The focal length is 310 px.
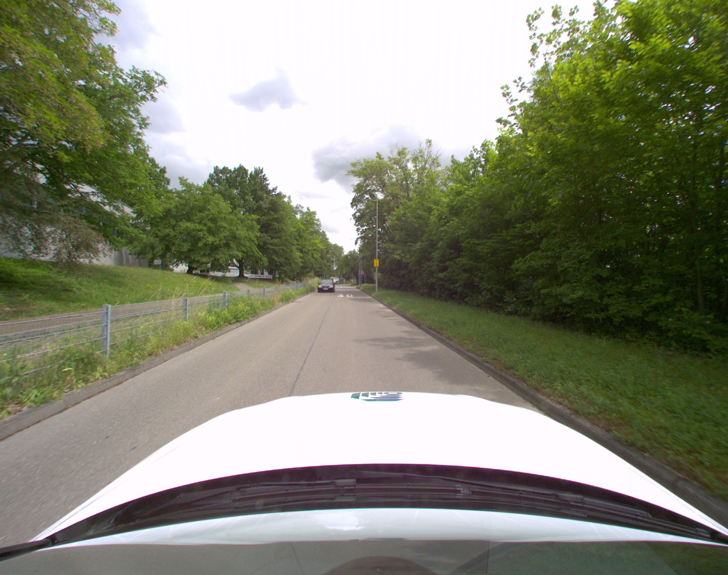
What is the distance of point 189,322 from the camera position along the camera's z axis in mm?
7418

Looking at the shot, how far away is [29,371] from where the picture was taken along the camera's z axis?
12.0 ft

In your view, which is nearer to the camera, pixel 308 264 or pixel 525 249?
pixel 525 249

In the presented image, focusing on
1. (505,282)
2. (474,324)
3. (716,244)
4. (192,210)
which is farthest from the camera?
(192,210)

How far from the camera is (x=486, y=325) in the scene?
7.33m

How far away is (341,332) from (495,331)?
161 inches

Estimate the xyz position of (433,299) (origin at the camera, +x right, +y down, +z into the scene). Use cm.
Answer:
(347, 59, 1549)

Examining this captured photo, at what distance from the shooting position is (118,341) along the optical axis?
5.57m

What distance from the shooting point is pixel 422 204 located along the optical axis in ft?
67.2

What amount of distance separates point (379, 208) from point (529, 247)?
25322 millimetres

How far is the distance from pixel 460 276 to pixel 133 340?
1118 cm

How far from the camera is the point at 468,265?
1309cm

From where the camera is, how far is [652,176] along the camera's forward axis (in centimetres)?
553

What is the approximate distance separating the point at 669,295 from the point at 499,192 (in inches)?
211

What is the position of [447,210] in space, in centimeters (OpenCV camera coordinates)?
(452, -415, 1669)

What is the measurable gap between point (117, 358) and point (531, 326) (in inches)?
310

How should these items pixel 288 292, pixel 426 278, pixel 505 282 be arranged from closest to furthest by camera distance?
pixel 505 282
pixel 426 278
pixel 288 292

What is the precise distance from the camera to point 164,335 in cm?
659

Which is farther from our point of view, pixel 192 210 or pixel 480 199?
pixel 192 210

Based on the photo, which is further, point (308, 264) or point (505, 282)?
point (308, 264)

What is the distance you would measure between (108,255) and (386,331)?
12280 millimetres

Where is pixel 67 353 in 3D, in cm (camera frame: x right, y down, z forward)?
(-403, 88, 445)

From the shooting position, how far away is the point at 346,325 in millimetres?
10114
